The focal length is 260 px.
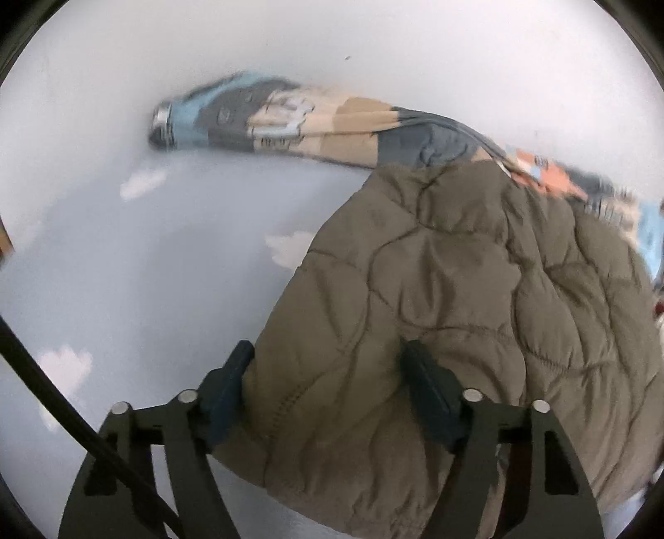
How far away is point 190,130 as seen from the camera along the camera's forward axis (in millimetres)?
479

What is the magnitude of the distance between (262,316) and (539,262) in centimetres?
22.0

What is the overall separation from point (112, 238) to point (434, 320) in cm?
39.7

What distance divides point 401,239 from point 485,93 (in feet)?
2.884

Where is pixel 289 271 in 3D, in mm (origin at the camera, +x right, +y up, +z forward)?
(-41, 5, 252)

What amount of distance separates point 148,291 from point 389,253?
9.13 inches

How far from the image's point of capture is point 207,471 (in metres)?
0.044

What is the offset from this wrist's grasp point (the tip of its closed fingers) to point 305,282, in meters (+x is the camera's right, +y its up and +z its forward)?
(-0.013, 0.032, 0.004)

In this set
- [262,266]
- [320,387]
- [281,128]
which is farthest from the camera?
[281,128]

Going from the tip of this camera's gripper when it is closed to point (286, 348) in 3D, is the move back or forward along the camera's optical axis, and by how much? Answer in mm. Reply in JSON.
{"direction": "back", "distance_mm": 22}

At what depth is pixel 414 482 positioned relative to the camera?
0.231ft

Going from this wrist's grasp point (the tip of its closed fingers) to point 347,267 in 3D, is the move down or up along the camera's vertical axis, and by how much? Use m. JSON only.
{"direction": "up", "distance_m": 0.040}

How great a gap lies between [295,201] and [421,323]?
0.290 meters

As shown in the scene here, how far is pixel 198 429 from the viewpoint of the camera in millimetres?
60

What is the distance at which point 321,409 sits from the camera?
9.3 cm

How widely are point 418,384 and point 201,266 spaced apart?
0.778ft

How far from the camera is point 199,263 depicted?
248 mm

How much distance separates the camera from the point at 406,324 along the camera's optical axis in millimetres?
119

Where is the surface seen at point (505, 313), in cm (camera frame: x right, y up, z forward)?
(8.9, -1.9, 10.8)

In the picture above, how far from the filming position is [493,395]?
0.086 meters

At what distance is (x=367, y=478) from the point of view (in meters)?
0.074

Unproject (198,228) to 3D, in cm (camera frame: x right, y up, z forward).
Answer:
(-16.9, 6.2, 29.0)

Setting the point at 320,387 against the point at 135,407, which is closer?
the point at 320,387

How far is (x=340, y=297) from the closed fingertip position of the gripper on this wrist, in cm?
2.6

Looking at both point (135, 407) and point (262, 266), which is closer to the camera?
point (135, 407)

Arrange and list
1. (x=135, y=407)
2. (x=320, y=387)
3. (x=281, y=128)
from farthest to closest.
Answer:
1. (x=281, y=128)
2. (x=135, y=407)
3. (x=320, y=387)

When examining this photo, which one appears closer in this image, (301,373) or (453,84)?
(301,373)
